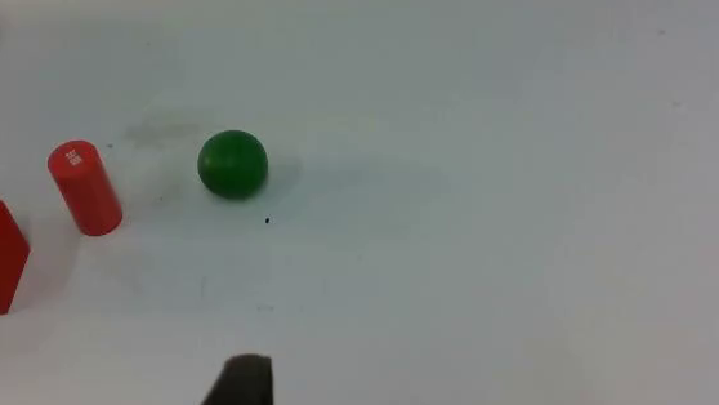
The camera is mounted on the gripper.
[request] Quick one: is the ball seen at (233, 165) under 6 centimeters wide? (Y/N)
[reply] Y.
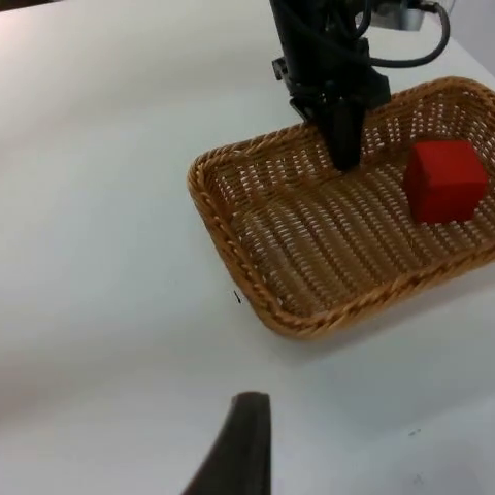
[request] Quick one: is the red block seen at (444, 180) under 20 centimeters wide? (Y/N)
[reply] Y.
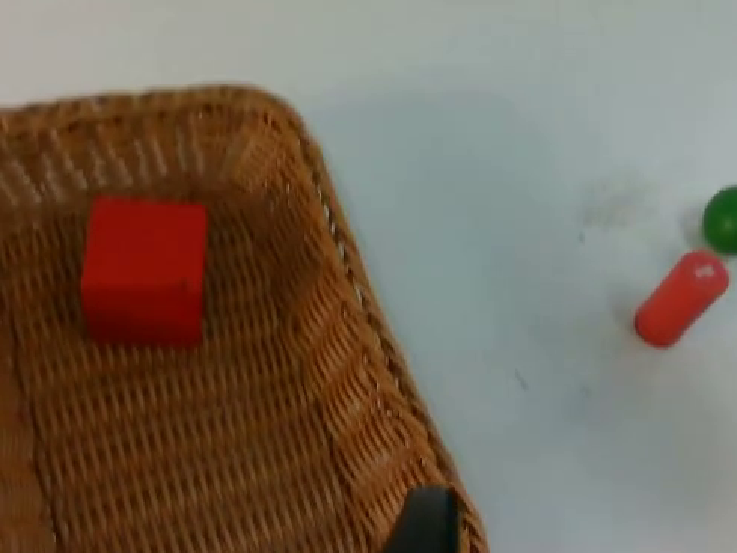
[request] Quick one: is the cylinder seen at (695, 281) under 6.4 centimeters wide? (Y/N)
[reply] Y.
